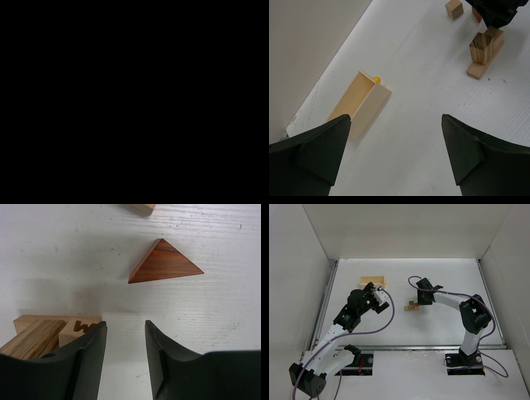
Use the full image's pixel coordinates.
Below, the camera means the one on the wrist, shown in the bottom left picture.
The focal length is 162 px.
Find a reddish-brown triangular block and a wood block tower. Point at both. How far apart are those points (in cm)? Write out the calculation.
Reddish-brown triangular block: at (164, 263), depth ≈ 11.6 cm
Wood block tower: at (45, 334), depth ≈ 13.2 cm
Offset across the image ≈ 11.0 cm
Depth offset = 13.2 - 11.6 = 1.6 cm
Distance = sqrt(offset across the image^2 + depth offset^2) = sqrt(11.0^2 + 1.6^2) = 11.1 cm
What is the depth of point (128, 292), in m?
0.157
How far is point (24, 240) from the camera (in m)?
0.144
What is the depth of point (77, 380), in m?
0.066
